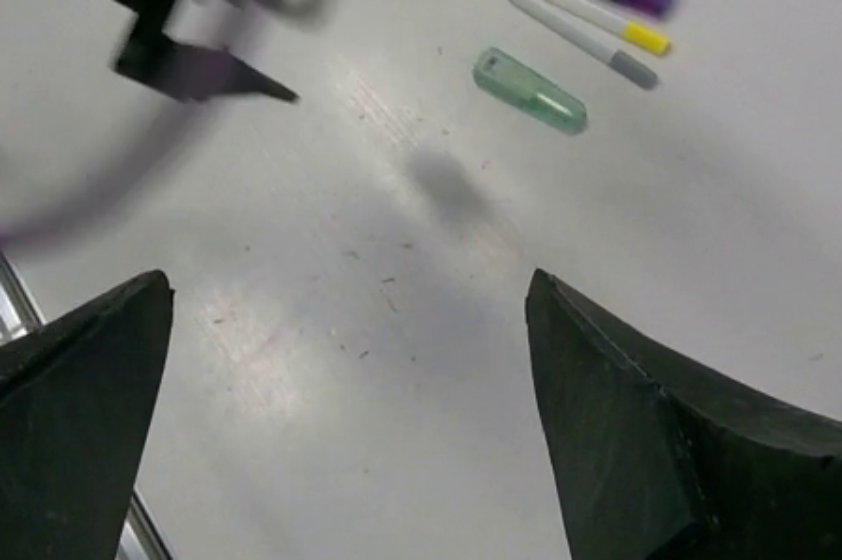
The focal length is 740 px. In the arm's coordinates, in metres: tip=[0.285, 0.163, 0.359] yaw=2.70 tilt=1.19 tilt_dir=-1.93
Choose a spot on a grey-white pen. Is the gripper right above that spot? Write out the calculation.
Grey-white pen: pixel (527, 0)
Going straight down, the gripper lands at: (480, 386)
Gap right in the picture ≈ 0.047 m
Gap up in the picture ≈ 0.271 m
Picture right, in the arm's axes = (cos(yaw), sin(yaw)) = (cos(2.70), sin(2.70)) = (-0.904, 0.427)
Picture up, in the arm's axes = (-sin(yaw), cos(yaw)) = (-0.427, -0.904)
Move = gap right × picture right + gap up × picture up = 0.047 × (-0.904, 0.427) + 0.271 × (-0.427, -0.904) = (-0.158, -0.225) m
Target = tip + move = (0.285, 0.163) + (-0.158, -0.225) = (0.127, -0.062) m
Distance to move = √((-0.158)² + (-0.225)²) = 0.275 m
Lined up (within 0.02 m)? 0.275 ≥ 0.02, so no
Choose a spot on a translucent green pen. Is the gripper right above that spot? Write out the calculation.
Translucent green pen: pixel (500, 76)
Going straight down, the gripper lands at: (480, 386)
Gap right in the picture ≈ 0.024 m
Gap up in the picture ≈ 0.211 m
Picture right, in the arm's axes = (cos(yaw), sin(yaw)) = (cos(2.70), sin(2.70)) = (-0.904, 0.427)
Picture up, in the arm's axes = (-sin(yaw), cos(yaw)) = (-0.427, -0.904)
Move = gap right × picture right + gap up × picture up = 0.024 × (-0.904, 0.427) + 0.211 × (-0.427, -0.904) = (-0.112, -0.180) m
Target = tip + move = (0.285, 0.163) + (-0.112, -0.180) = (0.173, -0.017) m
Distance to move = √((-0.112)² + (-0.180)²) = 0.212 m
Lined up (within 0.02 m)? 0.212 ≥ 0.02, so no
